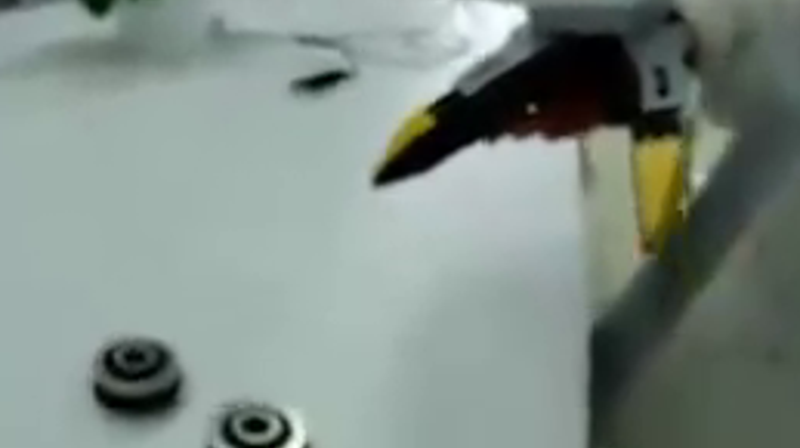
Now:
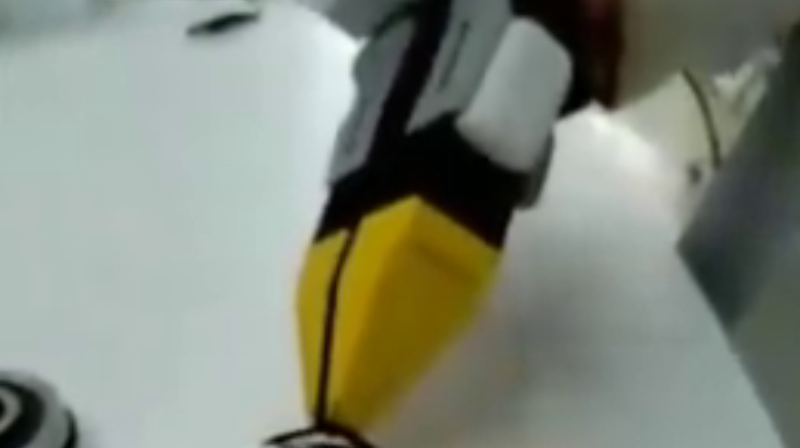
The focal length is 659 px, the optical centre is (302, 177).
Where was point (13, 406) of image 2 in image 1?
[152, 357]
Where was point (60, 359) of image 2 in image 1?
[175, 336]
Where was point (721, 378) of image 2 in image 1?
[570, 416]
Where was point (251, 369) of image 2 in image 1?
[284, 357]
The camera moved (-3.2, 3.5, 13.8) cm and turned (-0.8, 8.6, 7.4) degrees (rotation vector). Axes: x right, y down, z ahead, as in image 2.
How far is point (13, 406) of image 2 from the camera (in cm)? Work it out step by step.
Match in image 1: (152, 357)
Lens distortion: too large to triangulate
Estimated depth ≈ 13.9 cm
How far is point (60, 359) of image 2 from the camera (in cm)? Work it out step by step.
Match in image 1: (175, 336)
Lens distortion: too large to triangulate
Estimated depth ≈ 18.8 cm
